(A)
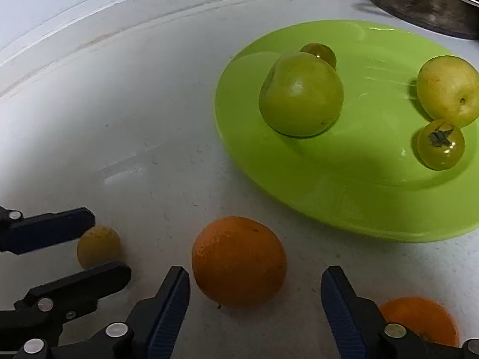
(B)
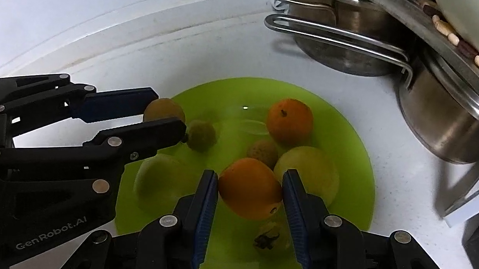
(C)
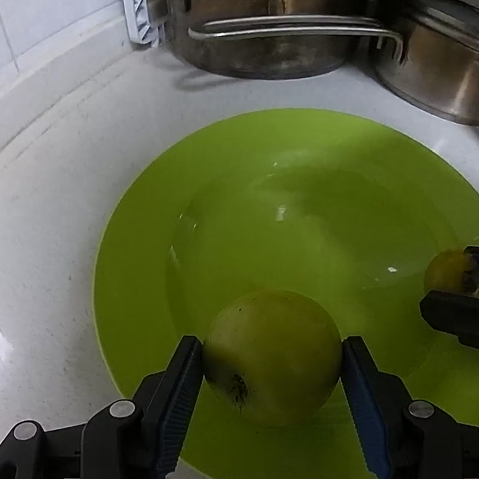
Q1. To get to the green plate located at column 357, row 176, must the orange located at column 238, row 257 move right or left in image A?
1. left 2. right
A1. 2

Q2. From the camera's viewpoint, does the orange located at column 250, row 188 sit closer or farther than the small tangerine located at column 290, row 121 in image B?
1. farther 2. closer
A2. 2

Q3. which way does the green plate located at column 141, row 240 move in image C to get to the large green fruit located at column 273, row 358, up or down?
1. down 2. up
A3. 1

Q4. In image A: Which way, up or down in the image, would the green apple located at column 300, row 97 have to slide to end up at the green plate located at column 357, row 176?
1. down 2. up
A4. 1

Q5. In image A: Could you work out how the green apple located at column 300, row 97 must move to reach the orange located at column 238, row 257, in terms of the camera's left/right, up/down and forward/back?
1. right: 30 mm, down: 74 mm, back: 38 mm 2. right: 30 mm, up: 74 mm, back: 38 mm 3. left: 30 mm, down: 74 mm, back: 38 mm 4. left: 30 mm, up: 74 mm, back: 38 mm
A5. 3

